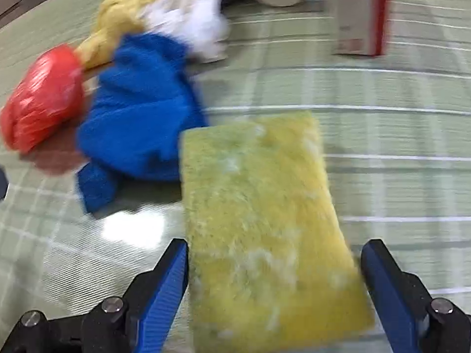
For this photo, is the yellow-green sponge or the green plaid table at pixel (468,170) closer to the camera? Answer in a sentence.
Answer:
The yellow-green sponge is nearer.
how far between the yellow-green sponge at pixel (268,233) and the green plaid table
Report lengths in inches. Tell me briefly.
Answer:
Estimated: 4.1 inches.
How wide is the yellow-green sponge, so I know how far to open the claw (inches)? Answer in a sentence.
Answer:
It's about 2.3 inches across.
